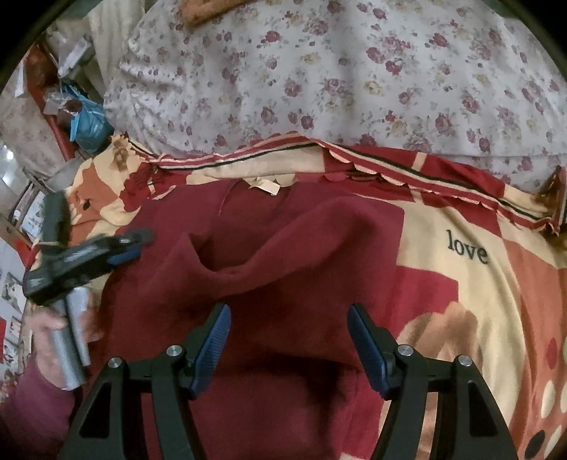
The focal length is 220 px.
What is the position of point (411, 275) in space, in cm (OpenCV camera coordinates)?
(11.3, 2.1, 17.1)

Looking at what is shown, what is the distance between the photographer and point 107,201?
0.385 metres

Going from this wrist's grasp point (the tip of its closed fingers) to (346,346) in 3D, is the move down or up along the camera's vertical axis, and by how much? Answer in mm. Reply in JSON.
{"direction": "down", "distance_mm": 25}

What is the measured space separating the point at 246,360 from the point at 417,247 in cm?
18.6

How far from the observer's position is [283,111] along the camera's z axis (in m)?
0.282

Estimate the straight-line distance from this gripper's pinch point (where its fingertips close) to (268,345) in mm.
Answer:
41

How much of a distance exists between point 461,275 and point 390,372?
0.521ft

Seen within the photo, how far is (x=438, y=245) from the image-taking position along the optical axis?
179mm

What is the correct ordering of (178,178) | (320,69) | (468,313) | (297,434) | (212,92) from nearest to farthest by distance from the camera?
1. (297,434)
2. (468,313)
3. (320,69)
4. (212,92)
5. (178,178)

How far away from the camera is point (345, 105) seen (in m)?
0.241

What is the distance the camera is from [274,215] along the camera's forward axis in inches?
9.83

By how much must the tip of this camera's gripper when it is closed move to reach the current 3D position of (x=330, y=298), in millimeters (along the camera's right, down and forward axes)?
(31, -4, 17)

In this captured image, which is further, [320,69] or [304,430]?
[320,69]

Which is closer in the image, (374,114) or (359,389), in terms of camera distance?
(359,389)

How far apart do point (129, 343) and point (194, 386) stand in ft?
0.663

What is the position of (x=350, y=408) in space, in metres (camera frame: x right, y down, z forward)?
(0.046, 0.110, 0.120)

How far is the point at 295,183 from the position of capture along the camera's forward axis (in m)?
0.273

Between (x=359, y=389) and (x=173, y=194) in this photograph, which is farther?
(x=173, y=194)

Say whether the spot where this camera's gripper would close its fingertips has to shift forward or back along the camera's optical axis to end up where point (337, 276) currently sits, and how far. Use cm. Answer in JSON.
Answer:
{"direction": "forward", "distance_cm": 2.3}

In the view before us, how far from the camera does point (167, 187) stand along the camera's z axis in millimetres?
410

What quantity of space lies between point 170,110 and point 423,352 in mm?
593

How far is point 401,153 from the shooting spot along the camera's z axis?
0.757ft

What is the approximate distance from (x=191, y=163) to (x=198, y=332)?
0.415 metres

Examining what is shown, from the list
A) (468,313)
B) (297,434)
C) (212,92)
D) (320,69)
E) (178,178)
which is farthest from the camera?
(178,178)

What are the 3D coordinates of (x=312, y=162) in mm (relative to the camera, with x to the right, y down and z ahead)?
(39, -125, 288)

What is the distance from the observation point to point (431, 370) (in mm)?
61

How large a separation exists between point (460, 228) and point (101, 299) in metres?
0.485
